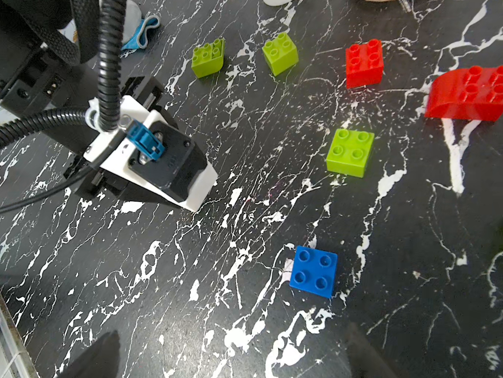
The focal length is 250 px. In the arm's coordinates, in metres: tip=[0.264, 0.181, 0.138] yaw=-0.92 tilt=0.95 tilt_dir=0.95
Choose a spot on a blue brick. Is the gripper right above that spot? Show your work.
Blue brick: pixel (314, 262)
Where the gripper would land: (295, 336)
Gap right in the image ≈ 0.023 m
Gap up in the image ≈ 0.049 m
Image right, in the arm's axes = (cos(yaw), sin(yaw)) = (cos(-0.92), sin(-0.92)) = (0.606, -0.796)
Image up, in the arm's axes = (-sin(yaw), cos(yaw)) = (0.796, 0.606)
Move = gap right × image right + gap up × image up = 0.023 × (0.606, -0.796) + 0.049 × (0.796, 0.606) = (0.053, 0.011) m
Goal = tip + move = (0.264, 0.181) + (0.053, 0.011) = (0.317, 0.192) m
Distance to move = √(0.053² + 0.011²) = 0.054 m
Lined up (within 0.02 m)? 0.054 ≥ 0.02, so no
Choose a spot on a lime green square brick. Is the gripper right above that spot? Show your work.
Lime green square brick: pixel (279, 49)
Where the gripper would land: (295, 336)
Gap right in the image ≈ 0.011 m (as if seen from straight overhead; perspective puts the point's pixel left of the landing spot)
Gap up in the image ≈ 0.281 m
Image right, in the arm's axes = (cos(yaw), sin(yaw)) = (cos(-0.92), sin(-0.92)) = (0.606, -0.796)
Image up, in the arm's axes = (-sin(yaw), cos(yaw)) = (0.796, 0.606)
Move = gap right × image right + gap up × image up = 0.011 × (0.606, -0.796) + 0.281 × (0.796, 0.606) = (0.230, 0.162) m
Goal = tip + move = (0.264, 0.181) + (0.230, 0.162) = (0.494, 0.343) m
Distance to move = √(0.230² + 0.162²) = 0.281 m
Lined up (within 0.02 m)? 0.281 ≥ 0.02, so no
